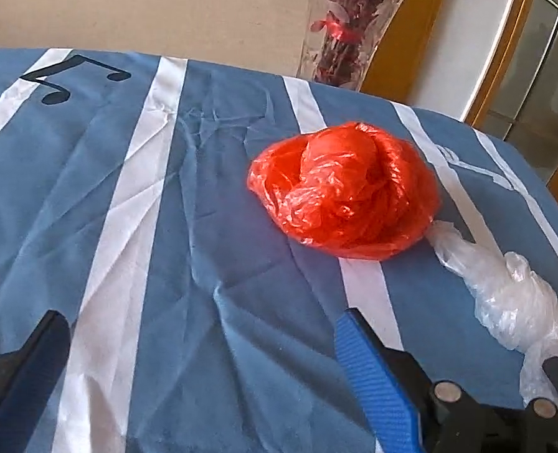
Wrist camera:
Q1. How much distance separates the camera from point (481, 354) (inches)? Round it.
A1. approx. 8 in

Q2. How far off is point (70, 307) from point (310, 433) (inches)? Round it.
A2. approx. 5 in

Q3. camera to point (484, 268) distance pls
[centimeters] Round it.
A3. approx. 21 cm

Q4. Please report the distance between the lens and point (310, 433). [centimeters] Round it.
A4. approx. 14 cm

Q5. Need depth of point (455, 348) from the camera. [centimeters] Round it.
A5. approx. 20 cm

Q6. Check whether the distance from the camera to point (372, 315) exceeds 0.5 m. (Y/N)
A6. N

